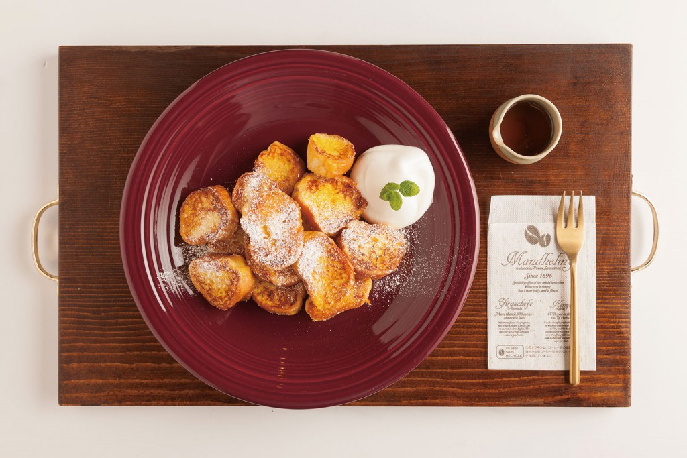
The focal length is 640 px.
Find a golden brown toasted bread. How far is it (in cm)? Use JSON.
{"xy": [329, 278], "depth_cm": 44.6}
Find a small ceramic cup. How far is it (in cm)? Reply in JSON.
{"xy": [500, 119], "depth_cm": 47.1}
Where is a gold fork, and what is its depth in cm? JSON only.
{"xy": [572, 250], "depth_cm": 49.3}
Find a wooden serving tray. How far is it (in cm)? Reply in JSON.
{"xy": [459, 98], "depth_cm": 49.4}
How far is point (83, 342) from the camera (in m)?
0.49
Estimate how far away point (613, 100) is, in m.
0.50
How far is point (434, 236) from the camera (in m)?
0.47
